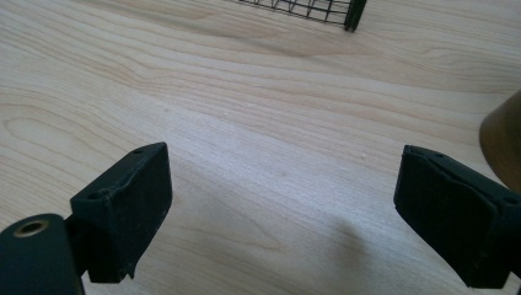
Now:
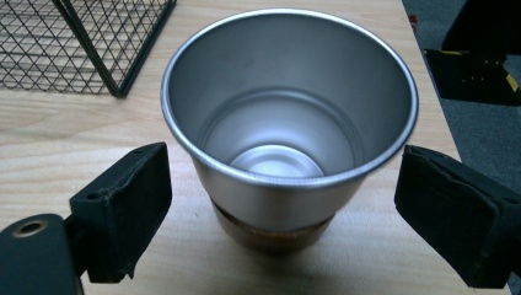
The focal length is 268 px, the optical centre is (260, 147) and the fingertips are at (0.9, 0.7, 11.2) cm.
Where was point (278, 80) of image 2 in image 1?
out of view
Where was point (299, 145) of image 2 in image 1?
out of view
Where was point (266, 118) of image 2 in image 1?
out of view
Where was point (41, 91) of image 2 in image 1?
[264, 8]
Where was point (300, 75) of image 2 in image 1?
out of view
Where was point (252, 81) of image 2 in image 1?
out of view
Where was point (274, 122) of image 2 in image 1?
out of view
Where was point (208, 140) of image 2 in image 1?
out of view
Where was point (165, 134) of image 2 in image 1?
[408, 75]
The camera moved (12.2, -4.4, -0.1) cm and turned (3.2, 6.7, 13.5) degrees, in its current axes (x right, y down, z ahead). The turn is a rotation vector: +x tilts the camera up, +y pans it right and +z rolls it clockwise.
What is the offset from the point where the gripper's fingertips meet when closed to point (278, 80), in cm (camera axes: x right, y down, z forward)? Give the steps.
In image 1: out of view, so can't triangulate
Depth ≈ 12.4 cm
Right of the camera = (x - centre x) * depth / focal length = (278 - 260) * 12.4 / 268 = 0.8 cm
Down from the camera = (y - centre y) * depth / focal length = (80 - 147) * 12.4 / 268 = -3.1 cm
From the fingertips = (right, down, depth) - fingertips = (0.8, -3.1, 12.4) - (0.9, 0.7, 11.2) = (-0.1, -3.8, 1.2) cm
Between the fingers? no
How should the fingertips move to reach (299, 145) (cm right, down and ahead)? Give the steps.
In image 1: out of view, so can't triangulate
Depth ≈ 14.1 cm
Right of the camera = (x - centre x) * depth / focal length = (299 - 260) * 14.1 / 268 = 2.1 cm
Down from the camera = (y - centre y) * depth / focal length = (145 - 147) * 14.1 / 268 = -0.1 cm
From the fingertips = (right, down, depth) - fingertips = (2.1, -0.1, 14.1) - (0.9, 0.7, 11.2) = (1.2, -0.8, 2.9) cm
Between the fingers? no
